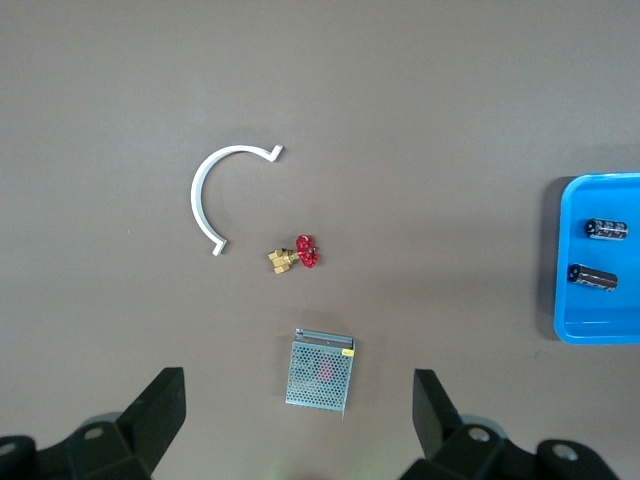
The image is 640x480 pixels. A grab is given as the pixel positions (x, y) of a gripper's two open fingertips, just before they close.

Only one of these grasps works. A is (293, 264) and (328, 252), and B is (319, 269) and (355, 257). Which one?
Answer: A

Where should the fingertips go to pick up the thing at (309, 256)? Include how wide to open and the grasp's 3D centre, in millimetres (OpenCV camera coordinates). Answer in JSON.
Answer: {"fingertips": [[294, 253], [320, 245]], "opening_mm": 43, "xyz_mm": [-25, 8, 611]}

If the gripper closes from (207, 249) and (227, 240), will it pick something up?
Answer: No

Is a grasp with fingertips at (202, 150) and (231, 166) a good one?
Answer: Yes

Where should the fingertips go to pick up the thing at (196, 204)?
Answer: [[195, 167], [212, 178]]

